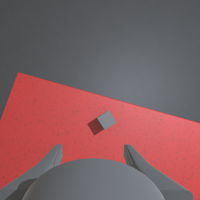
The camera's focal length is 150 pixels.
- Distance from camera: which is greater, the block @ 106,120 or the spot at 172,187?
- The block @ 106,120
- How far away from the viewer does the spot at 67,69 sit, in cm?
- 105.8cm
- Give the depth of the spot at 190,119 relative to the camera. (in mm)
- 1084mm
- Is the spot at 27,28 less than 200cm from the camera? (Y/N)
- Y
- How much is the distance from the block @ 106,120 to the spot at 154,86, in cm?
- 84.9cm
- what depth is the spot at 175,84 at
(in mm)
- 1111mm
